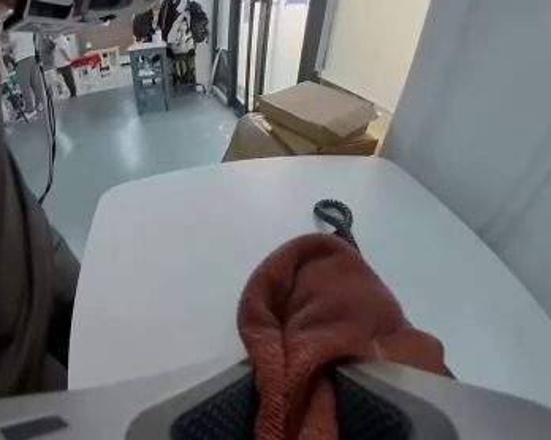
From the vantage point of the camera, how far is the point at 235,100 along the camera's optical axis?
107.77 inches

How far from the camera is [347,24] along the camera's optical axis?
99.0cm

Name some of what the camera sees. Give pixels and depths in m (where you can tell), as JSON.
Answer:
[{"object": "cloth", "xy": [309, 323], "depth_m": 0.090}, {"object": "cord", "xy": [333, 214]}]

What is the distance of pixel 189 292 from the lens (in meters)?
0.23

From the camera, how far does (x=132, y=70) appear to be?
2.35 m

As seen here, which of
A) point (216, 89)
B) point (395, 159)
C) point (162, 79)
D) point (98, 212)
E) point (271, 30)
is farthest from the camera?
point (216, 89)

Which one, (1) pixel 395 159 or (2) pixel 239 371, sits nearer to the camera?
(2) pixel 239 371

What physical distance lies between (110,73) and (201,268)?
531.8 cm

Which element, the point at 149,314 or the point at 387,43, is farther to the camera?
the point at 387,43

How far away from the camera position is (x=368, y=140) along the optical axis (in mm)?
589

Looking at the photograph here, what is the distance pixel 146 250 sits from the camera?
0.27m

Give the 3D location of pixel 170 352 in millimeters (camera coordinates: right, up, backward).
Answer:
(-96, -117, -188)

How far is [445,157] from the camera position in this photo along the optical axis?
454 millimetres

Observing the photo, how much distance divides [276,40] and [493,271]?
1.96 m

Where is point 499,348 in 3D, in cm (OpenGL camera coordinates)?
(27.6, -15.6, -19.9)

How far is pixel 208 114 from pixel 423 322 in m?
3.01

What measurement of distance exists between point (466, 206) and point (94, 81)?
553.5 cm

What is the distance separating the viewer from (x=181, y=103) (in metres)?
3.01
